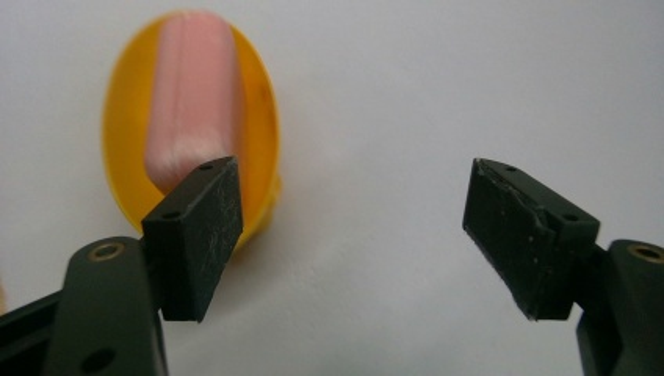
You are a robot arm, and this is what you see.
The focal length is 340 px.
What's the range from the camera to the surface at [490, 229]?
About 9.5 cm
What's the depth of the surface at [589, 179] in this frame?
About 22.8 cm
What's the distance to the surface at [127, 14] from the camera position?
About 23.6 cm
I'd like the distance from the camera to the surface at [367, 60].
About 24.7 cm
What's the distance to the surface at [512, 191] from the camera position?
About 8.6 cm
